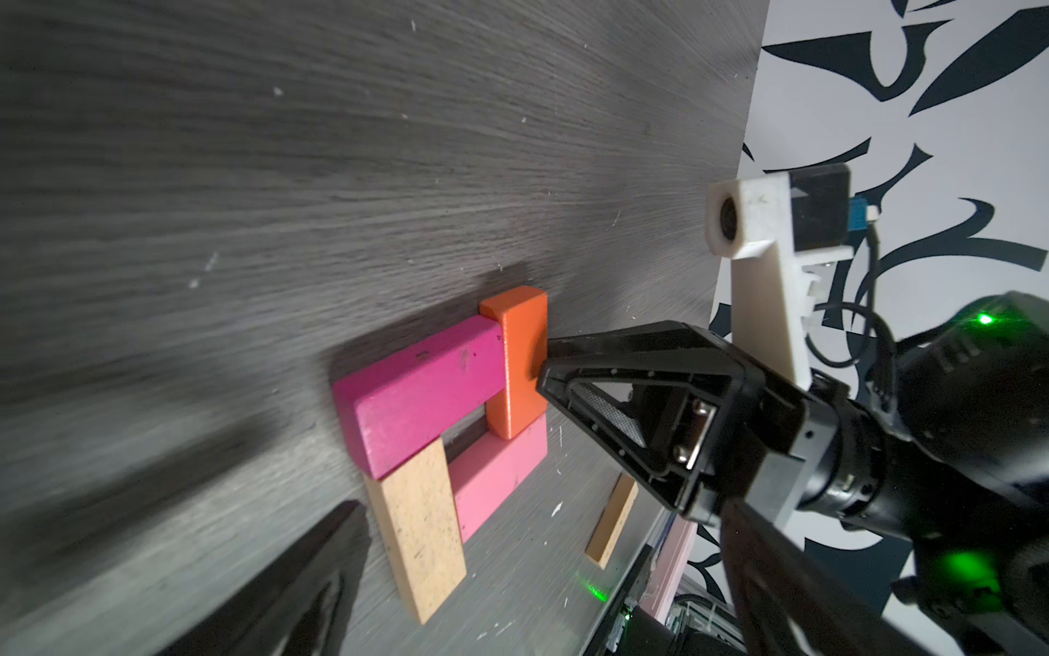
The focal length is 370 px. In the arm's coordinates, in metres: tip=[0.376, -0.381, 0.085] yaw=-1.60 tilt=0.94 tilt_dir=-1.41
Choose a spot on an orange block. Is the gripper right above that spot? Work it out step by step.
Orange block: pixel (519, 364)
Spot straight below the gripper: (415, 445)
Gap right in the image ≈ 0.053 m
Gap up in the image ≈ 0.009 m
Image right, in the arm's axes = (cos(yaw), sin(yaw)) = (cos(-1.60), sin(-1.60)) = (-0.029, -1.000)
Image up, in the arm's axes = (-sin(yaw), cos(yaw)) = (1.000, -0.029)
Move = gap right × image right + gap up × image up = 0.053 × (-0.029, -1.000) + 0.009 × (1.000, -0.029) = (0.007, -0.053) m
Target = tip + move = (0.376, -0.381) + (0.007, -0.053) = (0.383, -0.434) m
Length of the move = √(0.007² + (-0.053)²) = 0.053 m
Lined up (within 0.02 m)? 0.053 ≥ 0.02, so no
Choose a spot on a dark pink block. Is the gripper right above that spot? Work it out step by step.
Dark pink block: pixel (419, 391)
Spot straight below the gripper: (415, 445)
Gap right in the image ≈ 0.002 m
Gap up in the image ≈ 0.018 m
Image right, in the arm's axes = (cos(yaw), sin(yaw)) = (cos(-1.60), sin(-1.60)) = (-0.029, -1.000)
Image up, in the arm's axes = (-sin(yaw), cos(yaw)) = (1.000, -0.029)
Move = gap right × image right + gap up × image up = 0.002 × (-0.029, -1.000) + 0.018 × (1.000, -0.029) = (0.018, -0.003) m
Target = tip + move = (0.376, -0.381) + (0.018, -0.003) = (0.394, -0.384) m
Length of the move = √(0.018² + (-0.003)²) = 0.018 m
Lined up (within 0.02 m)? 0.018 < 0.02, so yes
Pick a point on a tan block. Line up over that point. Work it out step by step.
Tan block: pixel (419, 533)
Spot straight below the gripper: (415, 445)
Gap right in the image ≈ -0.001 m
Gap up in the image ≈ -0.037 m
Image right, in the arm's axes = (cos(yaw), sin(yaw)) = (cos(-1.60), sin(-1.60)) = (-0.029, -1.000)
Image up, in the arm's axes = (-sin(yaw), cos(yaw)) = (1.000, -0.029)
Move = gap right × image right + gap up × image up = -0.001 × (-0.029, -1.000) + (-0.037) × (1.000, -0.029) = (-0.037, 0.002) m
Target = tip + move = (0.376, -0.381) + (-0.037, 0.002) = (0.339, -0.379) m
Length of the move = √((-0.037)² + 0.002²) = 0.037 m
Lined up to begin with (within 0.02 m)? 0.037 ≥ 0.02, so no
